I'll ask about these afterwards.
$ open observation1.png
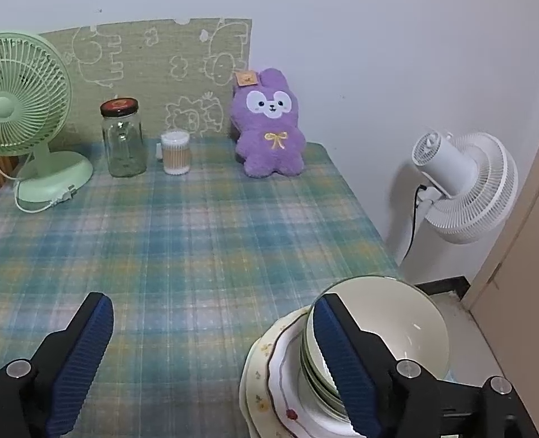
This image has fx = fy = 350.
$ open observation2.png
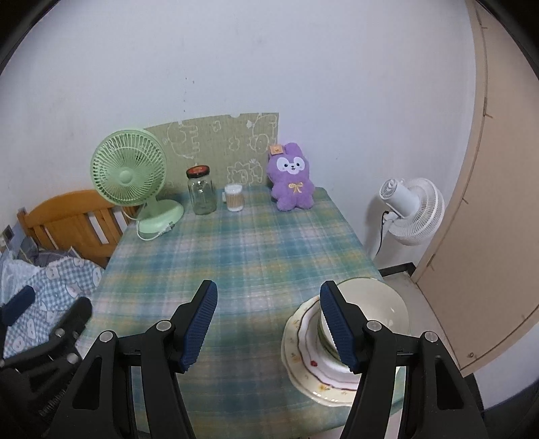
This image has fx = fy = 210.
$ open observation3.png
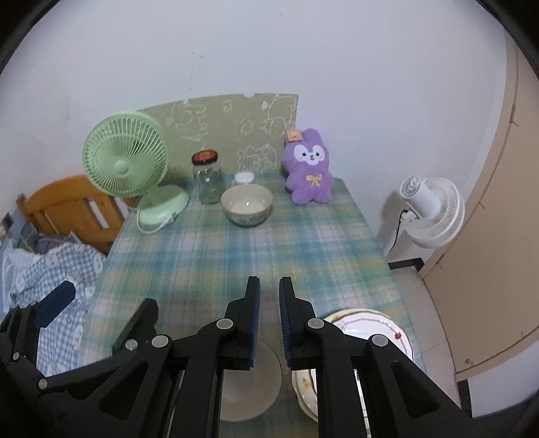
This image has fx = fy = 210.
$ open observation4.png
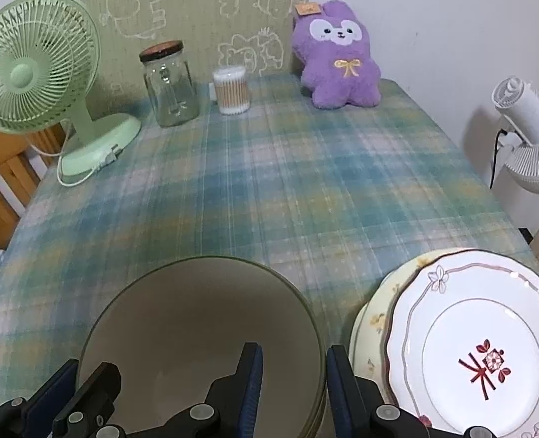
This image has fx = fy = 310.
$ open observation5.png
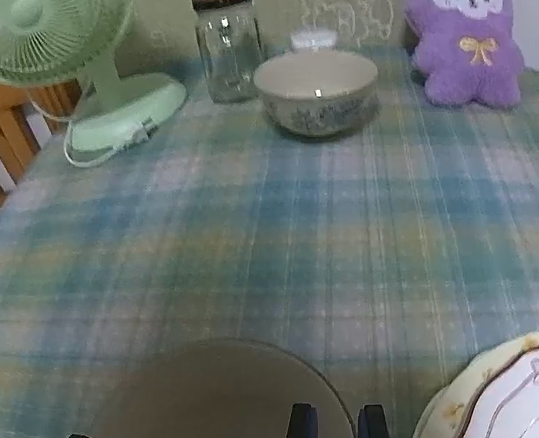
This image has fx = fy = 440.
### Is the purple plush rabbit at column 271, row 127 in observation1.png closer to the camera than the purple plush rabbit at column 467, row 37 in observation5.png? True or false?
false

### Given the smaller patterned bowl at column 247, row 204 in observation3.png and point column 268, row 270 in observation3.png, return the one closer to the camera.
point column 268, row 270 in observation3.png

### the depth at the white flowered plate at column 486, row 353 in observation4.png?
17.6 cm

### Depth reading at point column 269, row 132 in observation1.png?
63.9 cm

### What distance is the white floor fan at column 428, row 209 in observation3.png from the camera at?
57.2 cm

